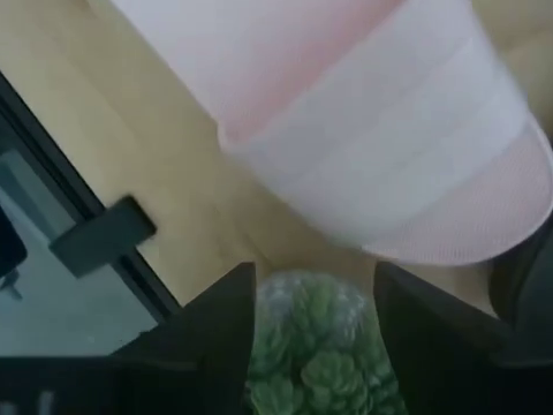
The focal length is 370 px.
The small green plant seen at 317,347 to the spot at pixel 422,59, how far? About 4 inches, straight-line.
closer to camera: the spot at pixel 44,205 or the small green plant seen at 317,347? The small green plant seen at 317,347.
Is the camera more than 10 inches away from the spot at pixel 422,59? No.
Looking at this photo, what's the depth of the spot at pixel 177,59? Approximately 7 inches.
